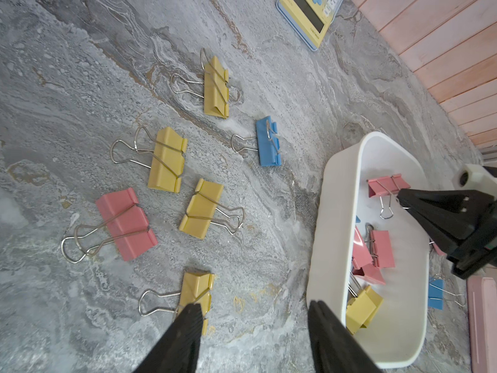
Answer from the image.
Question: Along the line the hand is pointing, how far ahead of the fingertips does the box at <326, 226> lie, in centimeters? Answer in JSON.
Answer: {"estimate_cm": 14.1}

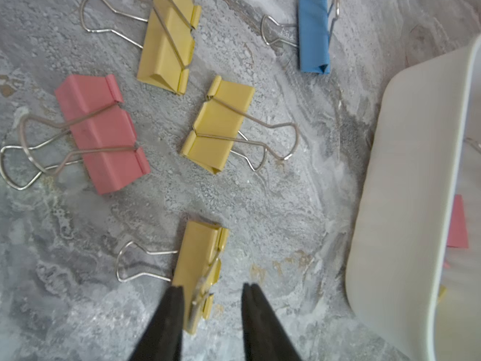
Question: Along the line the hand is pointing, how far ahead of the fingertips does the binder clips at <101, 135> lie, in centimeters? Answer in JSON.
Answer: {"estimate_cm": 3.9}

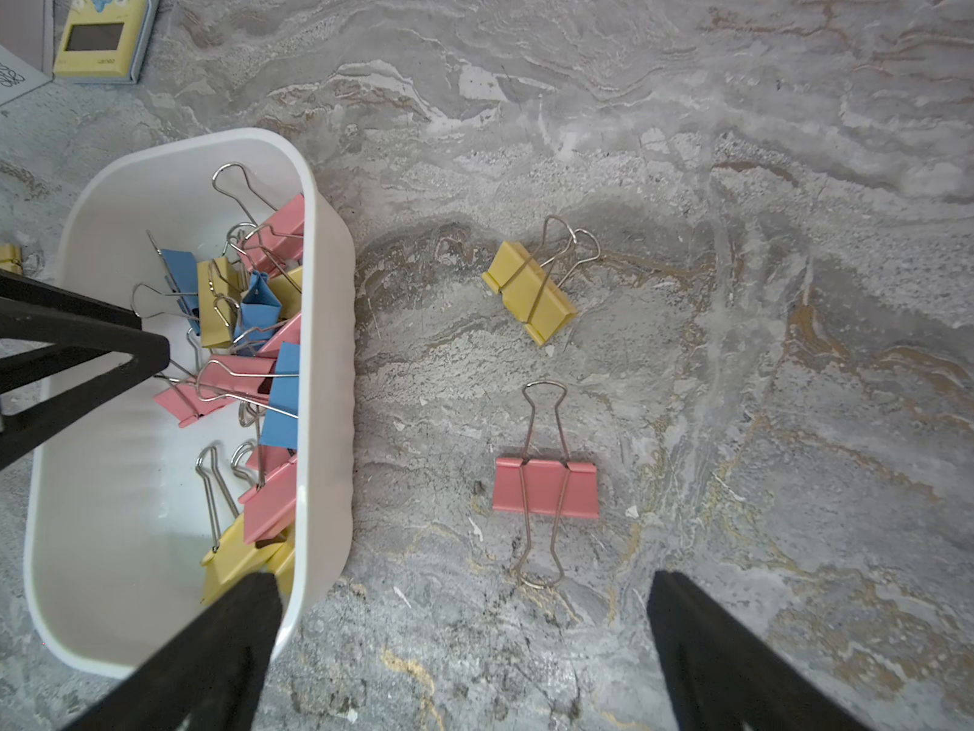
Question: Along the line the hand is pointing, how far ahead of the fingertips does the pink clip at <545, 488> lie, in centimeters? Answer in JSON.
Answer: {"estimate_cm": 9.5}

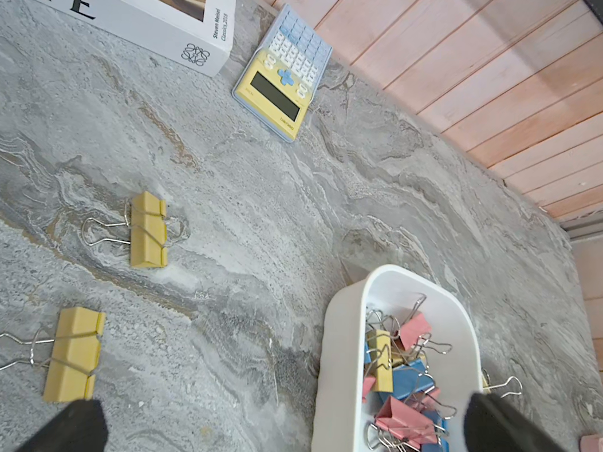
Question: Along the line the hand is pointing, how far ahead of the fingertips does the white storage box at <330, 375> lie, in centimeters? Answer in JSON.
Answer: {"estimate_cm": 15.5}

